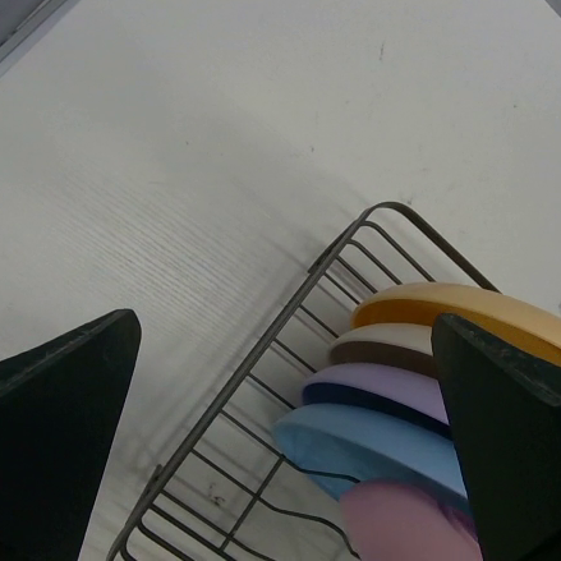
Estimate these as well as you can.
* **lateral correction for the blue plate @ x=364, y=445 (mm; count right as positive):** 32
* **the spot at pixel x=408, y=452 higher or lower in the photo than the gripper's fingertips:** lower
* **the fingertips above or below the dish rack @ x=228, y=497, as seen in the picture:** above
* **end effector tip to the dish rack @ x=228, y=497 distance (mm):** 243
